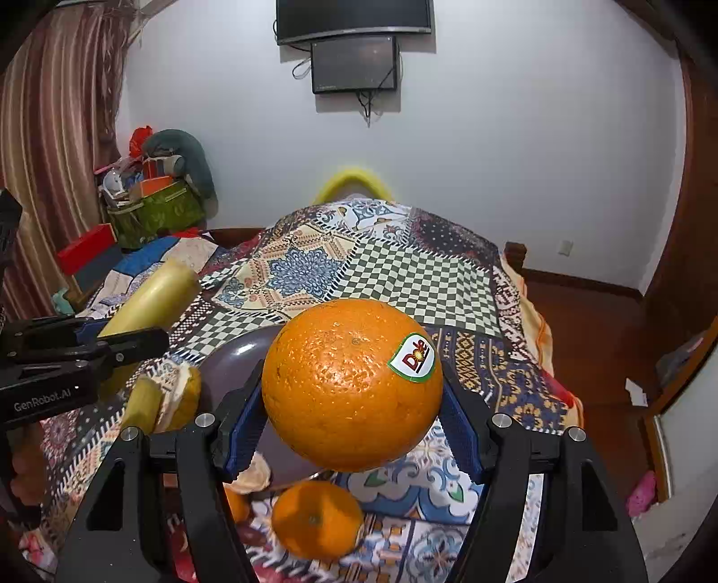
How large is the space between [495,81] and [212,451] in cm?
147.5

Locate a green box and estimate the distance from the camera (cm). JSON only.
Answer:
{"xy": [152, 215], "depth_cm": 118.4}

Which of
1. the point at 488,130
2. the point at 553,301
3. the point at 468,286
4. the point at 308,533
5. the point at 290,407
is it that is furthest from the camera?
the point at 553,301

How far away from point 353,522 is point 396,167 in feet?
4.510

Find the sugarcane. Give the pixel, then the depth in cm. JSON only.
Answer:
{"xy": [152, 296], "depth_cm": 14.4}

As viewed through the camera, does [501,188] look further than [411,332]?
Yes

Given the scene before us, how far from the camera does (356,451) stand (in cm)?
7.3

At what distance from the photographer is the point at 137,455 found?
50 mm

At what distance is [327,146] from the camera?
48.85 inches

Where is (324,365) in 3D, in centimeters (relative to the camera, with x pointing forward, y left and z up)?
(8.0, 0.8, -2.0)

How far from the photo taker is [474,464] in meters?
0.060

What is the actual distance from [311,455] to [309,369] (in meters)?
0.029

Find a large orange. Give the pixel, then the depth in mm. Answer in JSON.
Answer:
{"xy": [352, 385], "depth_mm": 75}

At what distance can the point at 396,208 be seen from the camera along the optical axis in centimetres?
60.3

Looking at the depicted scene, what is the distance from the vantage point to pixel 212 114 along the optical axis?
1.196 meters

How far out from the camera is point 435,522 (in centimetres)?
15.9

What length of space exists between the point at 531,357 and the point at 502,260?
13.59 inches

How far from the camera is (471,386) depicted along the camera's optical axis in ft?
0.843

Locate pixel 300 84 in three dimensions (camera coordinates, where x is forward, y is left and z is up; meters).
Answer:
(1.057, 0.248, 1.049)

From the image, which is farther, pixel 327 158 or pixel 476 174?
pixel 327 158
